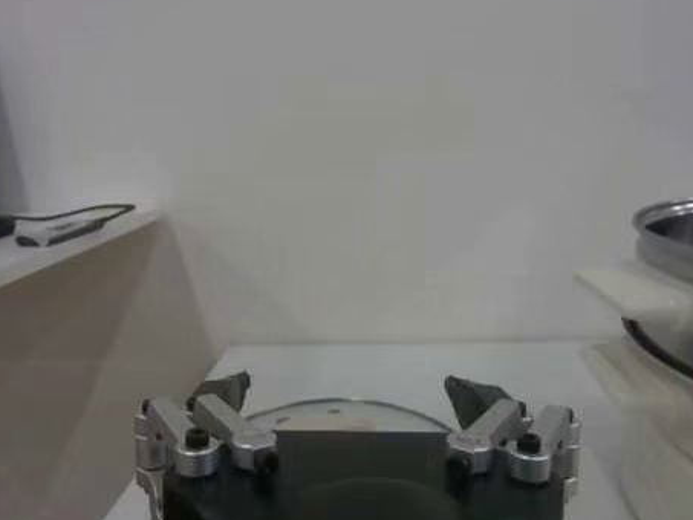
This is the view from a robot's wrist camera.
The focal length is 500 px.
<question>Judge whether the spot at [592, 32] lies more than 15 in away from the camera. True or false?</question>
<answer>true</answer>
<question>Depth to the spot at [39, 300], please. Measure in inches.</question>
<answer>around 29.1 in</answer>
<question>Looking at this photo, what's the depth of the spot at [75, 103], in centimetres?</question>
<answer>around 65.8 cm</answer>
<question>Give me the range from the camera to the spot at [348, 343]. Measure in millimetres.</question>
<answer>around 704 mm</answer>
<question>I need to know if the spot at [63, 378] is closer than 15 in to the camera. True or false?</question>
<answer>false</answer>
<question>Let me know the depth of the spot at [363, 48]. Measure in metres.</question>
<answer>around 0.608 m</answer>
